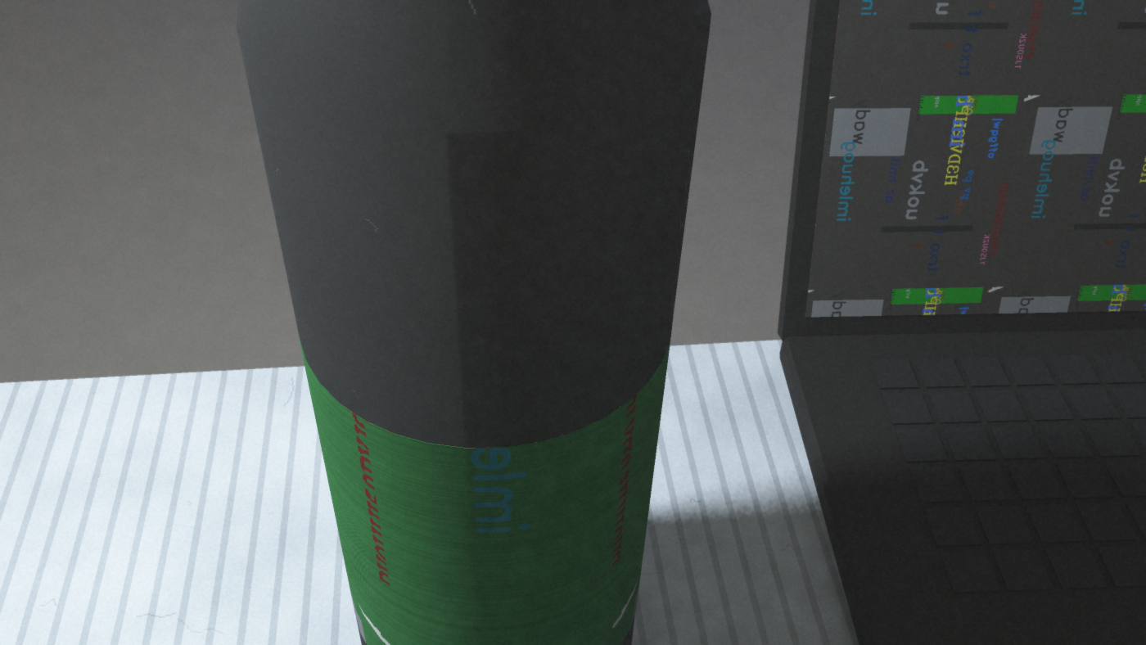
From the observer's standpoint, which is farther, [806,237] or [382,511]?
[806,237]

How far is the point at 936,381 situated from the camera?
43.9 cm

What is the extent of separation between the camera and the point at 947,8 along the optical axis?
40.3 cm

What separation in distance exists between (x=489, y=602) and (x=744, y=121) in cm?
175.7

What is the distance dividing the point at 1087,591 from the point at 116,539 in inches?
13.45

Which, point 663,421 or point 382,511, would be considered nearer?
point 382,511

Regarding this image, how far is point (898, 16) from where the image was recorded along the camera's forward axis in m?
0.40

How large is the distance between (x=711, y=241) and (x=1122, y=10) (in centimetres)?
127.7

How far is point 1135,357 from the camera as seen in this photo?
0.45m

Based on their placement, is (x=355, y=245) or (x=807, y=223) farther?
(x=807, y=223)

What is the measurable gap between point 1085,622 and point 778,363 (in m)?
0.16

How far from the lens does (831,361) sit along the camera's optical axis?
0.45 m

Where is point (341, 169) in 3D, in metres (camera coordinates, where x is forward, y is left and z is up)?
(0.182, 0.039, 0.026)

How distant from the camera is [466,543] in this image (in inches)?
9.75

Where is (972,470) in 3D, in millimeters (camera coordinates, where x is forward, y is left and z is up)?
(406, -150, -56)

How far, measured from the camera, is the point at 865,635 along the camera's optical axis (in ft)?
1.17

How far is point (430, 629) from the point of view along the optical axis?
27.8cm

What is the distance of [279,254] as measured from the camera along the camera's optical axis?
5.351 ft

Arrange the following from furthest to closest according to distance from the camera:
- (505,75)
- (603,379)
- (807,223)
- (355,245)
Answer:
(807,223), (603,379), (355,245), (505,75)

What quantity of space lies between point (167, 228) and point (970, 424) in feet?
4.86

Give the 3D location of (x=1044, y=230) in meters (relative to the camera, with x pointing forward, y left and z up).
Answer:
(0.443, -0.194, 0.038)

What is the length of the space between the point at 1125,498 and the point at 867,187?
0.15 meters

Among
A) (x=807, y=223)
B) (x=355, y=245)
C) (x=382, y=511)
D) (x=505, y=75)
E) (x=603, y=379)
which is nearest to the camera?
(x=505, y=75)
